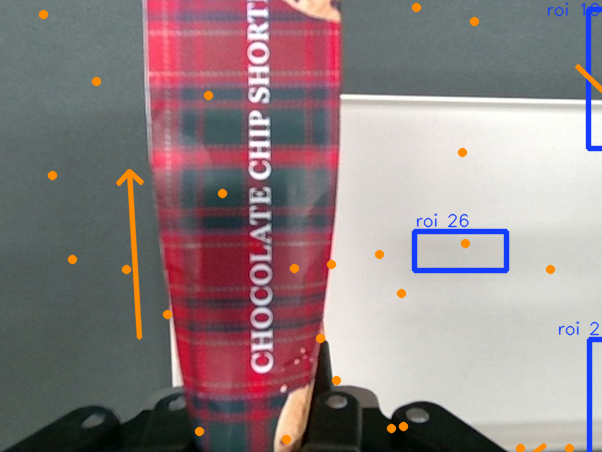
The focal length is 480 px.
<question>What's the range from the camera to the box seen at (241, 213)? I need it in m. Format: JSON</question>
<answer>{"estimate_m": 0.105}</answer>
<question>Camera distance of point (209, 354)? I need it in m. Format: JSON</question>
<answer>{"estimate_m": 0.108}</answer>
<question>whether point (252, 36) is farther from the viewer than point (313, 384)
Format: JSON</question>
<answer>{"estimate": false}</answer>
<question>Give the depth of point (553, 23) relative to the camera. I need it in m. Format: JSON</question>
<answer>{"estimate_m": 0.322}</answer>
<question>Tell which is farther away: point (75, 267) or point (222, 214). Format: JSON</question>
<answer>{"estimate": "point (75, 267)"}</answer>
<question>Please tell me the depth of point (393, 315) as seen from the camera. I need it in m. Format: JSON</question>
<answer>{"estimate_m": 0.360}</answer>
